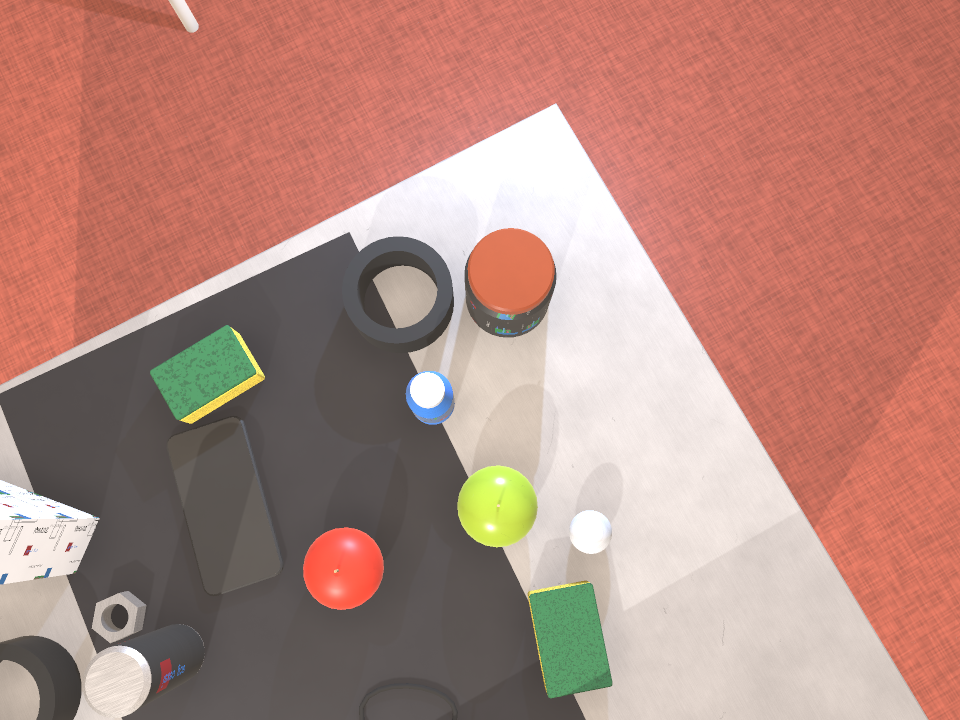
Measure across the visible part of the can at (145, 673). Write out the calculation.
True size ≈ 5.2 cm
Opposite edges: (127, 641), (159, 696)
Size in pixels = √((159 − 127)² + (696 − 641)²) = 64 px
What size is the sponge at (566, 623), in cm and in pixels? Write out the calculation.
True size ≈ 9.3 cm
Opposite edges: (559, 585), (580, 692)
Size in pixels = √((580 − 559)² + (692 − 585)²) = 109 px
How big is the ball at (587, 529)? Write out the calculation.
True size ≈ 3.8 cm
Opposite edges: (575, 516), (605, 547)
Size in pixels = √((605 − 575)² + (547 − 516)²) = 43 px
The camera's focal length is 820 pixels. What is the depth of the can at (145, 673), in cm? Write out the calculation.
Distance = focal length × true size / size in pixels = 820 × 5.2 / 64 = 66.6 cm
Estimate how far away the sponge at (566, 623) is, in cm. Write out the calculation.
Distance = focal length × true size / size in pixels = 820 × 9.3 / 109 = 70.0 cm
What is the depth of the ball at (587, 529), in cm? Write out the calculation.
Distance = focal length × true size / size in pixels = 820 × 3.8 / 43 = 72.5 cm
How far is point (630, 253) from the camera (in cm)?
83.2
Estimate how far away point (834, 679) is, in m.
0.757
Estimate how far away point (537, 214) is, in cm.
84.0
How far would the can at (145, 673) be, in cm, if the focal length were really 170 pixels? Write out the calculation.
Distance = focal length × true size / size in pixels = 170 × 5.2 / 64 = 13.8 cm
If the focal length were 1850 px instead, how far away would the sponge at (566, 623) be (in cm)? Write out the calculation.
Distance = focal length × true size / size in pixels = 1850 × 9.3 / 109 = 157.8 cm
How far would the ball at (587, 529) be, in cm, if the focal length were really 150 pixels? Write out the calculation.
Distance = focal length × true size / size in pixels = 150 × 3.8 / 43 = 13.3 cm
